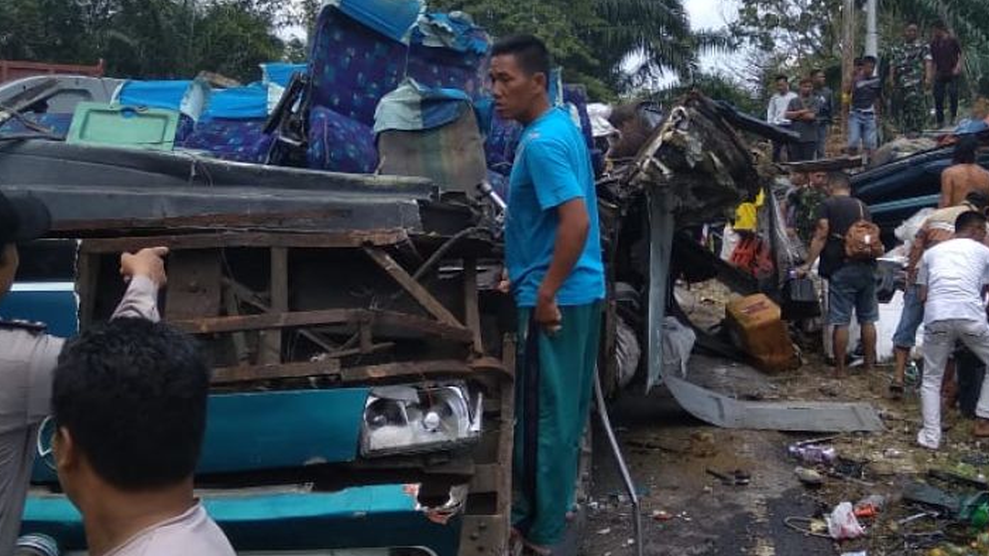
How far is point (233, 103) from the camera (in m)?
5.797
